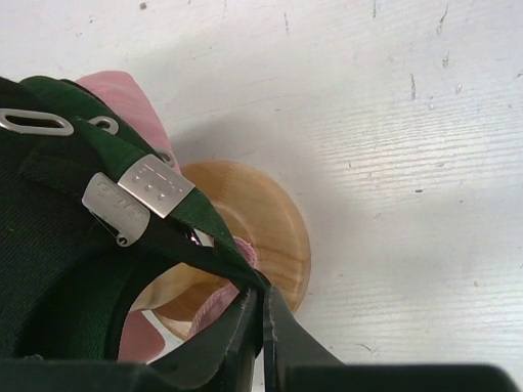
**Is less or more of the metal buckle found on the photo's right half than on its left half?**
less

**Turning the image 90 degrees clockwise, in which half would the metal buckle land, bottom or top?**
top

